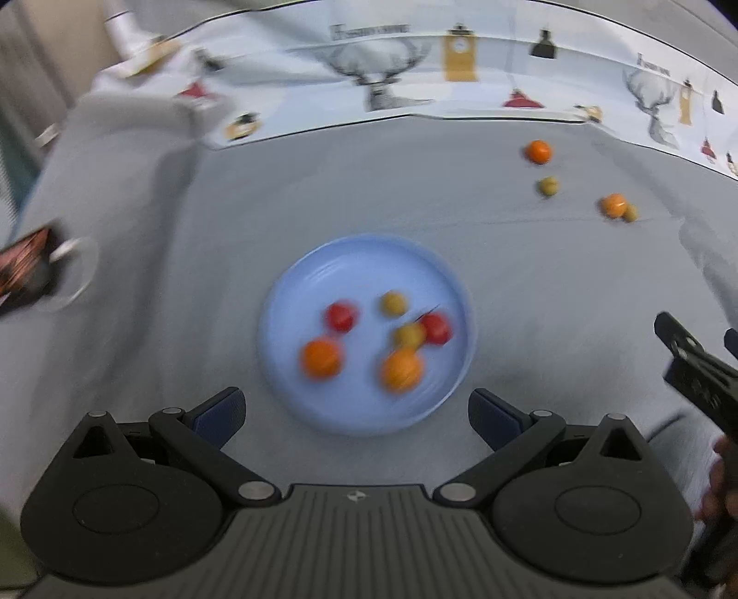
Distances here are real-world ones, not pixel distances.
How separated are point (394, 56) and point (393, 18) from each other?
0.240ft

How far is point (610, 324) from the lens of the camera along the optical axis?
1.035 feet

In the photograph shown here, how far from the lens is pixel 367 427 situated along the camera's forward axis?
11.55 inches

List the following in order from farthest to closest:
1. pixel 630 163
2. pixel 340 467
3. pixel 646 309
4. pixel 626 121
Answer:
pixel 626 121, pixel 630 163, pixel 646 309, pixel 340 467

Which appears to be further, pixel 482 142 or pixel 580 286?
pixel 482 142

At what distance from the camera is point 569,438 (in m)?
0.076

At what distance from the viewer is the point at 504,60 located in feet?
1.489

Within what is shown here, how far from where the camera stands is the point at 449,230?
0.379 metres

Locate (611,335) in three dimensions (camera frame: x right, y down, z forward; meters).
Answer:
(0.285, 0.029, 0.310)

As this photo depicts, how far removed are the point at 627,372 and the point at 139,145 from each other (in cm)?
61.3

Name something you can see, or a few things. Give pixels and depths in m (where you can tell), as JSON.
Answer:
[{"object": "white printed cloth", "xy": [415, 78], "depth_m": 0.494}, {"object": "small yellow-green fruit", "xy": [629, 212], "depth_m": 0.362}, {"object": "light blue plate", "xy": [322, 276], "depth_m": 0.350}, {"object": "dark packet", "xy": [23, 272]}]

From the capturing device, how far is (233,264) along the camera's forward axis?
371mm

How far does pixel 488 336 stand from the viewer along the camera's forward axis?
32.3 cm

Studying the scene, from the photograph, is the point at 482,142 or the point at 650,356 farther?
the point at 482,142

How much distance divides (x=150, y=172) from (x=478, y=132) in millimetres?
448

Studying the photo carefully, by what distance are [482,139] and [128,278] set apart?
491 mm

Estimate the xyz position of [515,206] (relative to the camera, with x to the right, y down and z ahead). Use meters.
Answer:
(0.198, -0.130, 0.388)

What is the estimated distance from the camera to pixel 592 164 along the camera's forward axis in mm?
412
